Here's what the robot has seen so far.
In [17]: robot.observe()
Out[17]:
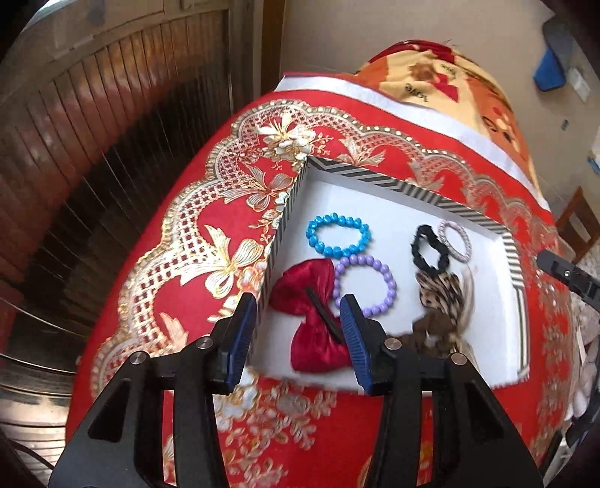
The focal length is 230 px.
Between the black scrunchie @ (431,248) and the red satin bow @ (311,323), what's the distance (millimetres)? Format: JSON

{"answer_mm": 179}

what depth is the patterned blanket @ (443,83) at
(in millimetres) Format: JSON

{"answer_mm": 355}

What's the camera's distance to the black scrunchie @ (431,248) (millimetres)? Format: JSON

{"answer_mm": 250}

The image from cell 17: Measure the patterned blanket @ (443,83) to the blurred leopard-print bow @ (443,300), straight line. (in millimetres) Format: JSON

{"answer_mm": 506}

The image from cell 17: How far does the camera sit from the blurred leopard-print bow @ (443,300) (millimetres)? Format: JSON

{"answer_mm": 178}

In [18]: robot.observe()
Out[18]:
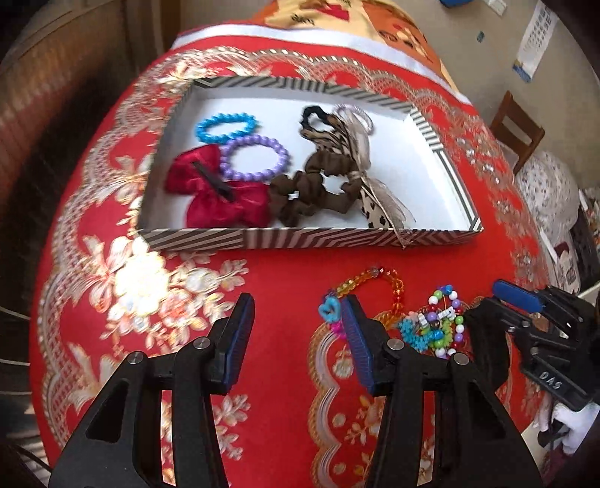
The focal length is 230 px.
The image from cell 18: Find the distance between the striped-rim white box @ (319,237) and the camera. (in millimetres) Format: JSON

{"answer_mm": 167}

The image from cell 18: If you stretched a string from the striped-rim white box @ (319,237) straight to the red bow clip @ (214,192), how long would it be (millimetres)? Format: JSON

{"answer_mm": 91}

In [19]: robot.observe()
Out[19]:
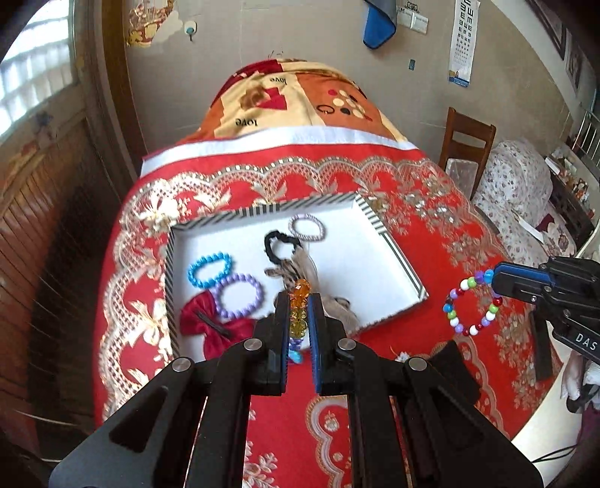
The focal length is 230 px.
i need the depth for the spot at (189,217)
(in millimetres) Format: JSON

{"answer_mm": 391}

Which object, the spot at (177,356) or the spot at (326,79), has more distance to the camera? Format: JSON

{"answer": "spot at (326,79)"}

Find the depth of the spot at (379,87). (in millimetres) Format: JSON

{"answer_mm": 702}

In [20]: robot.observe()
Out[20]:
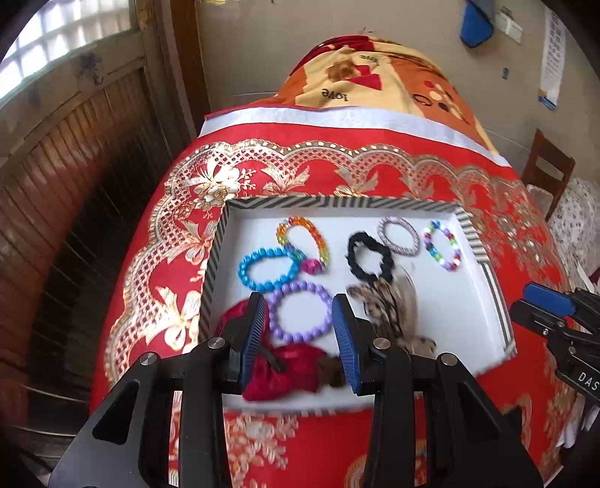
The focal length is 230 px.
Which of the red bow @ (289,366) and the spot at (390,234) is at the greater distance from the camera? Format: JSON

{"answer": "spot at (390,234)"}

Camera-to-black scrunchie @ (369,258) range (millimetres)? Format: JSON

{"answer_mm": 264}

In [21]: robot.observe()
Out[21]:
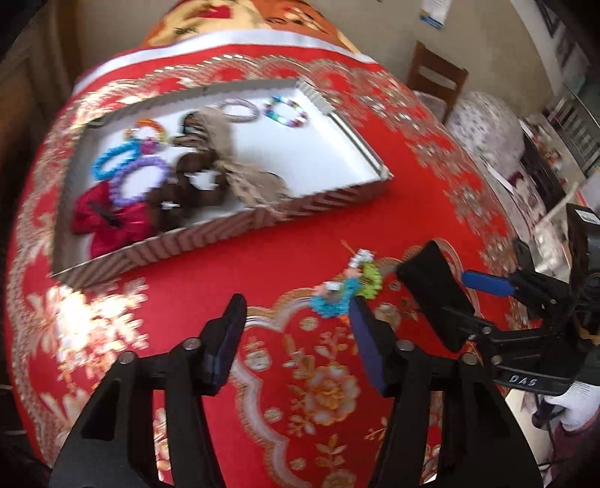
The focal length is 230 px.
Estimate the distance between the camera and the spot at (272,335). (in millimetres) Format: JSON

{"answer_mm": 163}

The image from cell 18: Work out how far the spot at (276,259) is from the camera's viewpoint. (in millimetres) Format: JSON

{"answer_mm": 183}

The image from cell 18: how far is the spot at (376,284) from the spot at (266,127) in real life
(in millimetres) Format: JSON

{"answer_mm": 206}

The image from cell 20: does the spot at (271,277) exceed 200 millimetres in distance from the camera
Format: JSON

{"answer": true}

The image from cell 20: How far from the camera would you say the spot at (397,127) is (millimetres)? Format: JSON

{"answer_mm": 354}

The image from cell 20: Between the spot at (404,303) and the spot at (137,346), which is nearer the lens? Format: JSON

{"answer": "spot at (404,303)"}

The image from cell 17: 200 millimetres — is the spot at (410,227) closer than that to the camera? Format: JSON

{"answer": false}

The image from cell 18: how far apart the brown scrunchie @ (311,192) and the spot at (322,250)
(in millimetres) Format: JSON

{"answer_mm": 49}

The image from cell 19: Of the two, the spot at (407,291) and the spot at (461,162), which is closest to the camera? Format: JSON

{"answer": "spot at (407,291)"}

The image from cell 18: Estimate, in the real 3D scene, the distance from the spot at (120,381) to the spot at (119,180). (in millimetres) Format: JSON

{"answer_mm": 220}

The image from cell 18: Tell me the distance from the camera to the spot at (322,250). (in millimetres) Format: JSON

{"answer_mm": 192}

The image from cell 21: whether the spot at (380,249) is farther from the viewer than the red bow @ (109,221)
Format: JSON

{"answer": true}

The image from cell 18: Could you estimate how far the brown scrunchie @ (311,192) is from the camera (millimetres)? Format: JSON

{"answer_mm": 177}

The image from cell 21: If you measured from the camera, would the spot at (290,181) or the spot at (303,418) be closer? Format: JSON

{"answer": "spot at (303,418)"}

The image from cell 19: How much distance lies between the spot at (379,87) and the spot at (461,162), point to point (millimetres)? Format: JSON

{"answer_mm": 532}

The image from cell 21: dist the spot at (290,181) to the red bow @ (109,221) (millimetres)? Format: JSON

{"answer_mm": 180}

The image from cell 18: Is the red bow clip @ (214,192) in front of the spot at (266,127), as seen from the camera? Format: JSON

{"answer": true}

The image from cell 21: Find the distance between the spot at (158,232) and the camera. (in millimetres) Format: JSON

{"answer_mm": 168}

